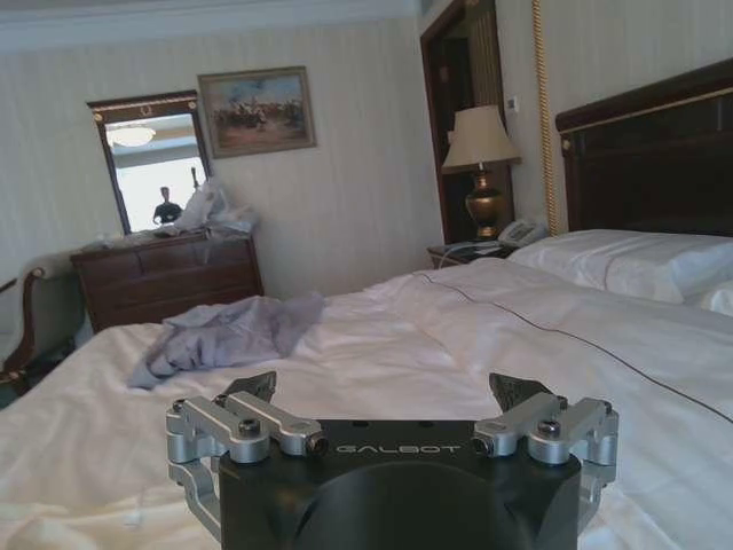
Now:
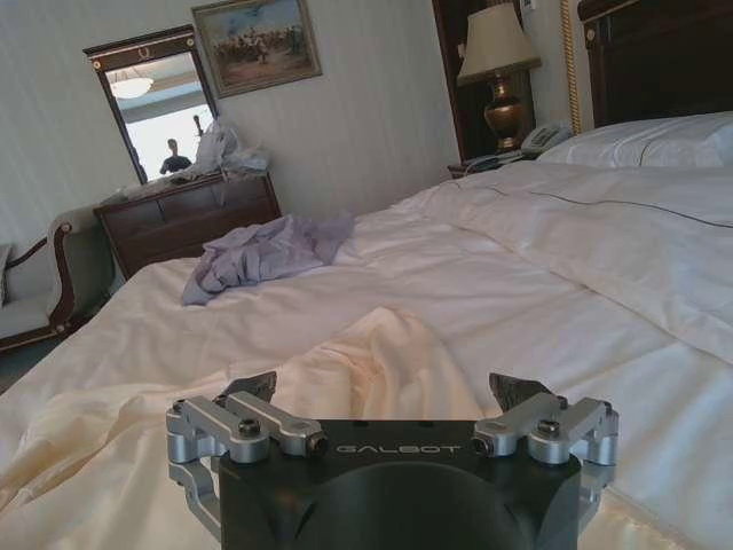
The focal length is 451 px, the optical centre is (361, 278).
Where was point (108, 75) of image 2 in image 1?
[108, 127]
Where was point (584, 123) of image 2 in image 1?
[559, 223]
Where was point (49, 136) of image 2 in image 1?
[39, 179]
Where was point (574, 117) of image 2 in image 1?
[550, 216]
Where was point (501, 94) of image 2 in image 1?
[482, 186]
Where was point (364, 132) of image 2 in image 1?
[352, 204]
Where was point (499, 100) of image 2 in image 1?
[481, 191]
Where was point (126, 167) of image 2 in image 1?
[111, 215]
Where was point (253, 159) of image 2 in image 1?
[239, 221]
